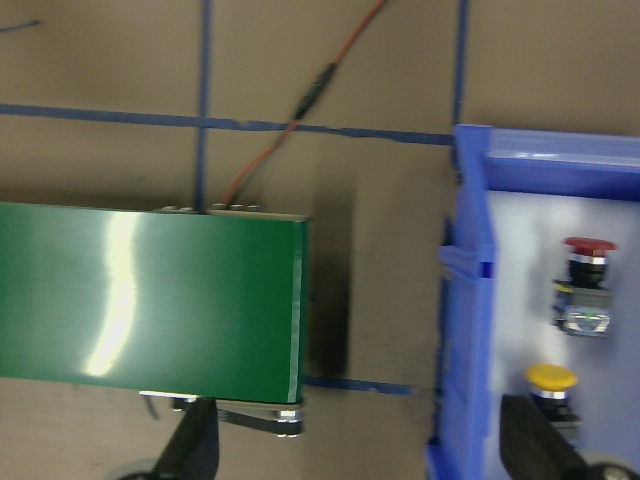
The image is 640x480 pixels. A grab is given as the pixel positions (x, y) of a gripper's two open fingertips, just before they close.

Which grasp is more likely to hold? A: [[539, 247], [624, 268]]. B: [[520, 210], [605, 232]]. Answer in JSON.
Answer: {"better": "A", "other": "slips"}

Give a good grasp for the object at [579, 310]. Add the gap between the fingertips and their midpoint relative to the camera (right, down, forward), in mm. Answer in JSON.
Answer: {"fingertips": [[543, 286], [614, 289]], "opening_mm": 60, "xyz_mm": [219, 44, 398]}

